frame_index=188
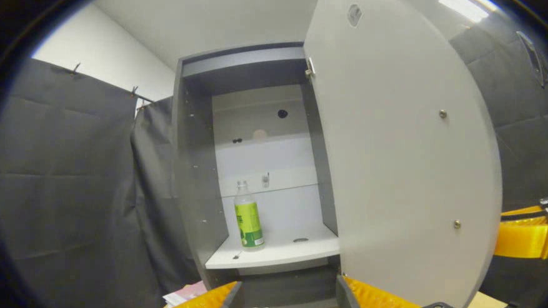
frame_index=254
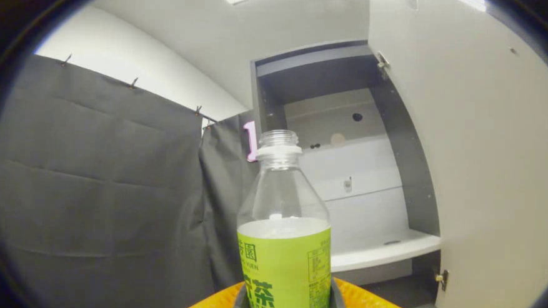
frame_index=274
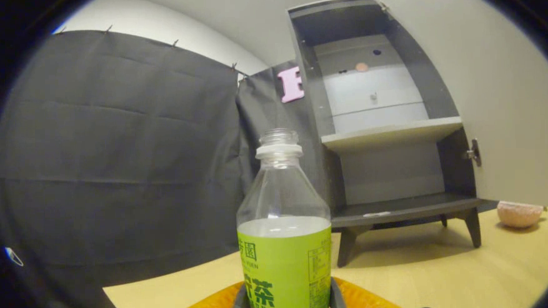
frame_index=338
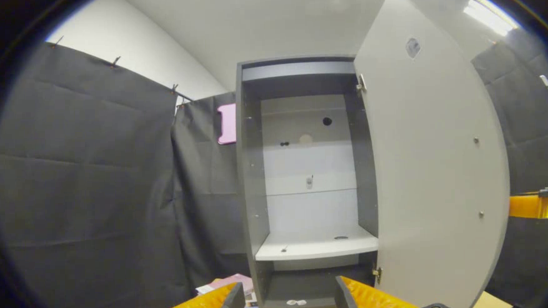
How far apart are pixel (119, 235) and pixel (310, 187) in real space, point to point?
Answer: Around 0.972 metres.
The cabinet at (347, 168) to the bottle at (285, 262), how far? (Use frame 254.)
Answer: Around 0.600 metres.
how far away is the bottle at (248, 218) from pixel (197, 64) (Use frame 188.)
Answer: Around 0.540 metres.
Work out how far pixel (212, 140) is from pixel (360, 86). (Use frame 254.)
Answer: Around 1.084 metres.
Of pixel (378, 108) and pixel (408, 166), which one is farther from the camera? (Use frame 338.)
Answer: Pixel (378, 108).
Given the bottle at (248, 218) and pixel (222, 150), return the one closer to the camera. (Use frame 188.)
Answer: The bottle at (248, 218).
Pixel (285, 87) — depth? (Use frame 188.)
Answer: Around 0.818 metres.
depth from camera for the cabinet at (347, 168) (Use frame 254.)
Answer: Around 0.642 metres.
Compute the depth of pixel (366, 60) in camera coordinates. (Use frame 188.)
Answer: Around 0.246 metres.
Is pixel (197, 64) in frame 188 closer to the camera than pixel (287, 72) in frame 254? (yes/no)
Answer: Yes.
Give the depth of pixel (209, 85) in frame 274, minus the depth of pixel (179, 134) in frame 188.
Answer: 0.844 metres.
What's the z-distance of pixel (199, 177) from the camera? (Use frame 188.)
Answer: Around 0.565 metres.
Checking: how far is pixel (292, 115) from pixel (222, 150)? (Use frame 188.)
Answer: Around 0.322 metres.
